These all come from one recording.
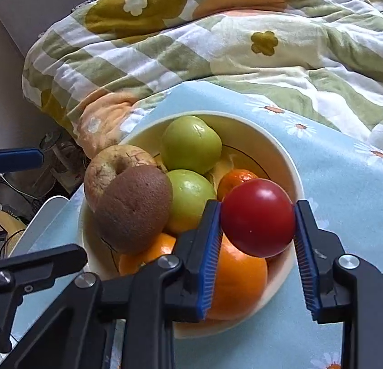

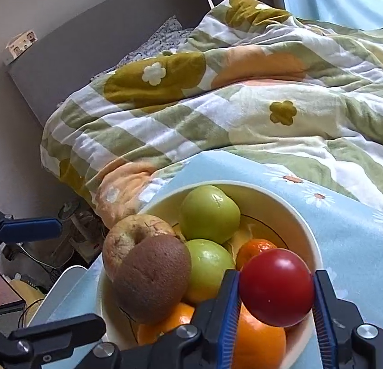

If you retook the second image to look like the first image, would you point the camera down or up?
Down

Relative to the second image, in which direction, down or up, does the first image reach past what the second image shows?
Down

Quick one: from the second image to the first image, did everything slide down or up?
Up

